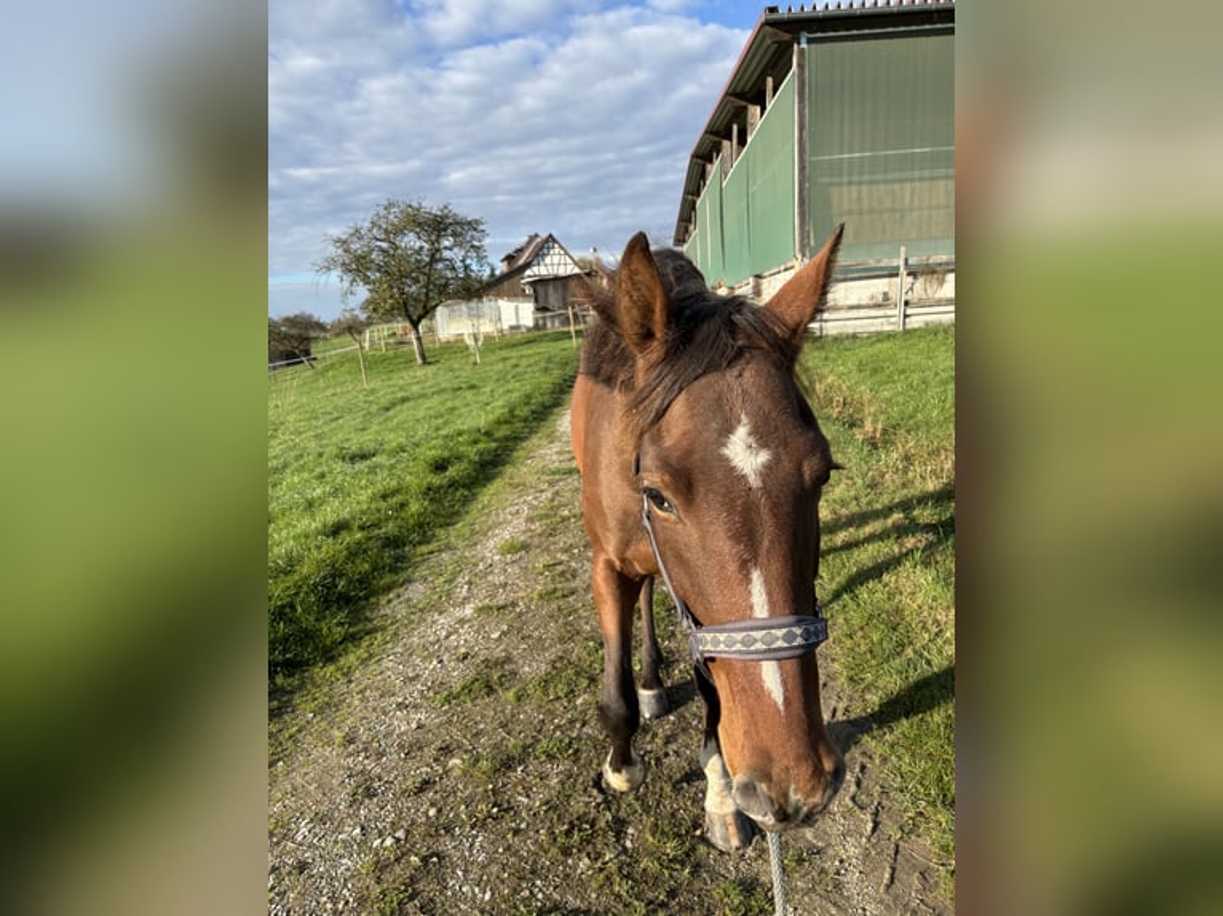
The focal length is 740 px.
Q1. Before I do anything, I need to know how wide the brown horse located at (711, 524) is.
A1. 0.49 m, roughly.

